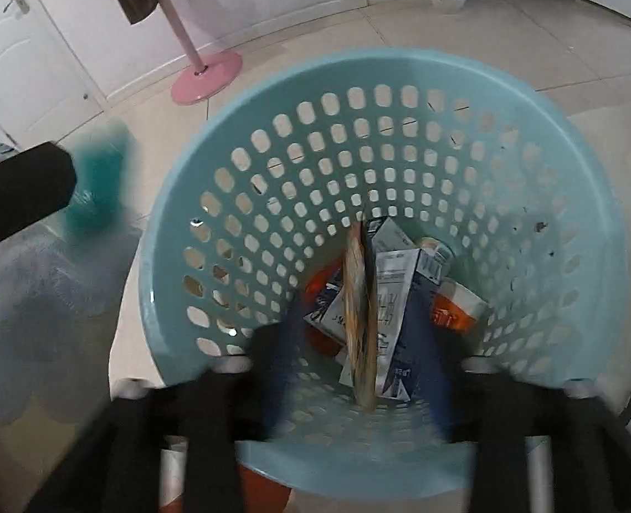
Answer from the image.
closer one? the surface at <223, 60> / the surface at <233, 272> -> The surface at <233, 272>.
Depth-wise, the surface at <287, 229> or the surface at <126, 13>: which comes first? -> The surface at <287, 229>.
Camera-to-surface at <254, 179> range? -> 25.4 cm.
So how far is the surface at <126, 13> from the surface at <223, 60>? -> 56.3 cm.
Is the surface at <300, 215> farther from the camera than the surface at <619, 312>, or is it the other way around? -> The surface at <300, 215>.
